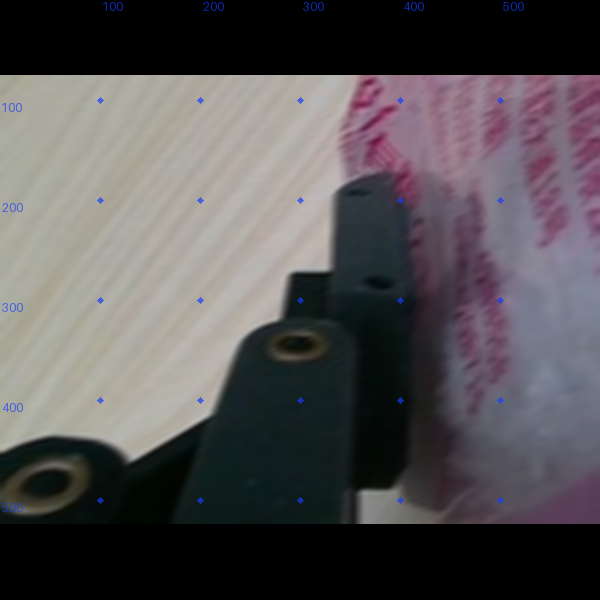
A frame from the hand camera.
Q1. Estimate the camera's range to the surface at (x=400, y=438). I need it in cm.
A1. 8.7

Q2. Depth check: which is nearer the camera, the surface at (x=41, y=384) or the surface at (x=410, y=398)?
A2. surface at (x=410, y=398)

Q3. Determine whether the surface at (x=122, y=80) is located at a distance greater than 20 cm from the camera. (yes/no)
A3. Yes

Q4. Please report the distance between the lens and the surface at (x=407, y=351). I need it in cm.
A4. 8.8

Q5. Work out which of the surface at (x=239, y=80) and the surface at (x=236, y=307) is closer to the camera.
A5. surface at (x=236, y=307)

